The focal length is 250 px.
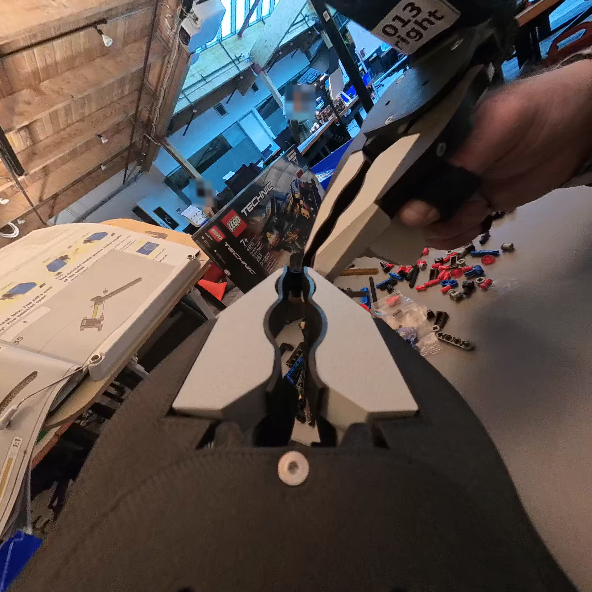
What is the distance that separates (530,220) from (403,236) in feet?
0.660

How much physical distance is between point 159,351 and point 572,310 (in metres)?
1.524

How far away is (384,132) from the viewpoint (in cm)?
15.6

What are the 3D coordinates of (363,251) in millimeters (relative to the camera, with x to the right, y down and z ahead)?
(42, -28, 154)

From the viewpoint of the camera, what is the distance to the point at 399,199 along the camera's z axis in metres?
0.130

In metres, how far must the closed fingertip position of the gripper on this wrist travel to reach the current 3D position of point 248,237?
0.213

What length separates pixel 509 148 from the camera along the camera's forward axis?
13.1 centimetres

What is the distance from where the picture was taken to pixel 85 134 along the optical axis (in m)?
4.645

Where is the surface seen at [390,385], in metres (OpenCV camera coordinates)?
(0.026, 0.025, 0.069)

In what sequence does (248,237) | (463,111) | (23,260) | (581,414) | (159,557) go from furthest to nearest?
1. (23,260)
2. (248,237)
3. (581,414)
4. (463,111)
5. (159,557)

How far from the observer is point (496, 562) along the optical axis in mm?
38

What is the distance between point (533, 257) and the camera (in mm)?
224

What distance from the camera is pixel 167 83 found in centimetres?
496.2

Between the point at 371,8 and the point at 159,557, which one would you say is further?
the point at 371,8

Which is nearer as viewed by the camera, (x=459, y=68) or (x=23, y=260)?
(x=459, y=68)

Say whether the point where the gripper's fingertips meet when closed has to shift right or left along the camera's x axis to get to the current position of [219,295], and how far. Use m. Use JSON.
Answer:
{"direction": "left", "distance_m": 1.020}

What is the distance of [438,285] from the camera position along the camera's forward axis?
272mm

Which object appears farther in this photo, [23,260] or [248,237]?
[23,260]

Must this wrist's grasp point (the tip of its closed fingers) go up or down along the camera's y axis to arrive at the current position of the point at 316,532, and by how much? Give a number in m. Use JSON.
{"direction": "down", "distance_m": 0.055}

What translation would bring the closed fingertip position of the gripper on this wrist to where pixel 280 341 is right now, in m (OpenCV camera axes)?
(-0.026, 0.089, 0.249)

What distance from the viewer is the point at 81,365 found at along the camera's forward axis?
274 mm

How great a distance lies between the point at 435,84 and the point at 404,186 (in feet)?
0.179

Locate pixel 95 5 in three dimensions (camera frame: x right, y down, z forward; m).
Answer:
(-2.247, -3.259, 2.782)

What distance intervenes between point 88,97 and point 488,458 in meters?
6.480

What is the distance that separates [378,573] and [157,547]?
0.035 metres

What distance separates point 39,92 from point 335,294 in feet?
18.051

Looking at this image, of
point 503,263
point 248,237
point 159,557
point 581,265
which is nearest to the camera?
point 159,557
